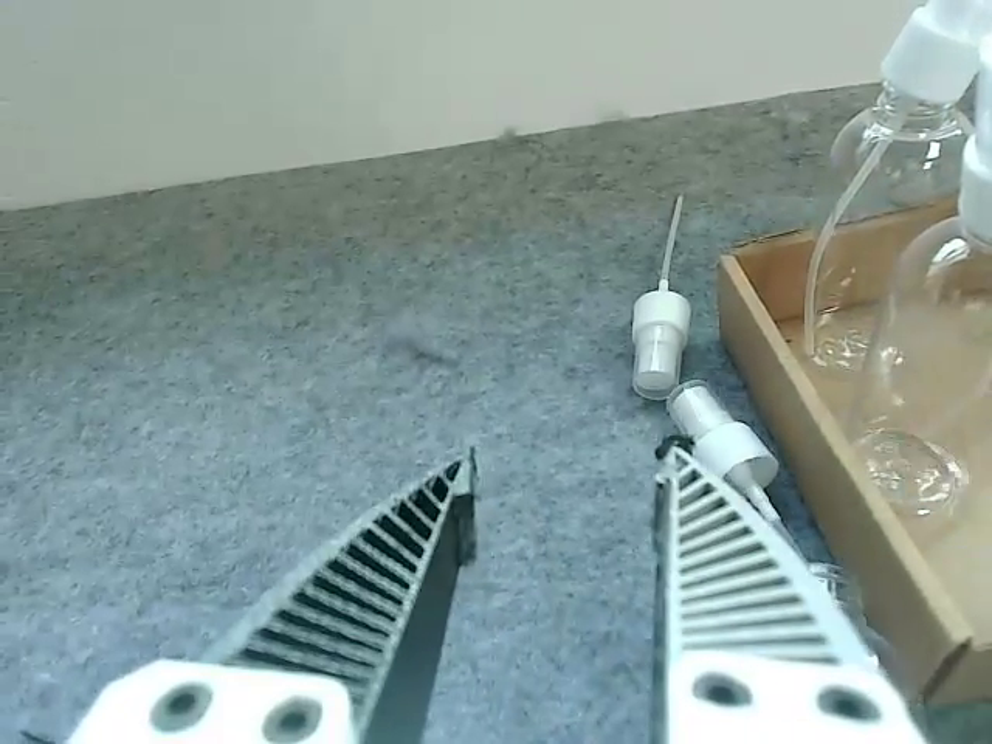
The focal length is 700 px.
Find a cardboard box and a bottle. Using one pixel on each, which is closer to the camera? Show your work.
Cardboard box: at (921, 574), depth ≈ 16.4 cm
Bottle: at (896, 154), depth ≈ 20.3 cm
Depths: 16.4 < 20.3
Answer: cardboard box
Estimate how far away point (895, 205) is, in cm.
21.6
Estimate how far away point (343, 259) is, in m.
0.367
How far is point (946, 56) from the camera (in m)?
0.180
